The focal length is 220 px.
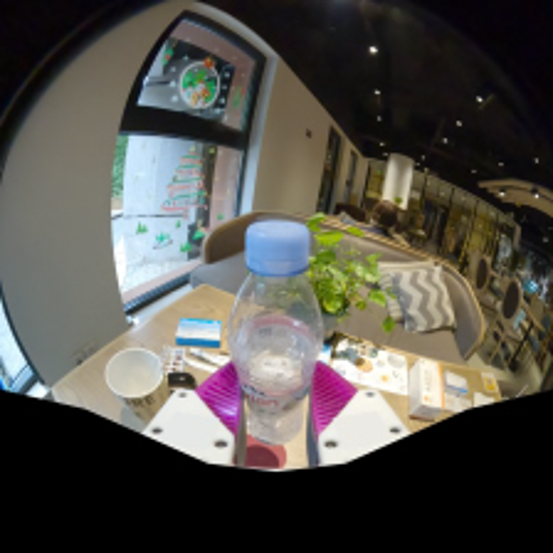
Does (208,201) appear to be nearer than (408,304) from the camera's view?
No

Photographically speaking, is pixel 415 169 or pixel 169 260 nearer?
pixel 169 260

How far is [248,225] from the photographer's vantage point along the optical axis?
150.5cm

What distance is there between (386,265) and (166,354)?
129.2 centimetres

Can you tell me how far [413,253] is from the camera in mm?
1245

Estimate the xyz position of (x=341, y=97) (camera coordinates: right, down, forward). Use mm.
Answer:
(987, -2743, 2327)

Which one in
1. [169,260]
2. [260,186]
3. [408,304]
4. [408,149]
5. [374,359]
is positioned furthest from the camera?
[408,149]

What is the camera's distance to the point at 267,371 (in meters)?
0.096

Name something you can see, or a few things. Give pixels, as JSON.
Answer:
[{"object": "round bench", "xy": [346, 324]}]

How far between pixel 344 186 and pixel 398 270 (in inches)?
171.40

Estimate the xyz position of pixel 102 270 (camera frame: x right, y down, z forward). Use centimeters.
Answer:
(-74.6, -2.1, 68.5)

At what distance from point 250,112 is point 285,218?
3.221ft

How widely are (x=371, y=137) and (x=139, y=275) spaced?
504.0cm

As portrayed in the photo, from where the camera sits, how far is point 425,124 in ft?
7.502

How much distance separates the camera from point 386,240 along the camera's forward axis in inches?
52.81

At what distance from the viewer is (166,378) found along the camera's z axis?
9.49 inches

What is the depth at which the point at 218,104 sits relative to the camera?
1.101 m

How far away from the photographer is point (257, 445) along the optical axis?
26.5cm
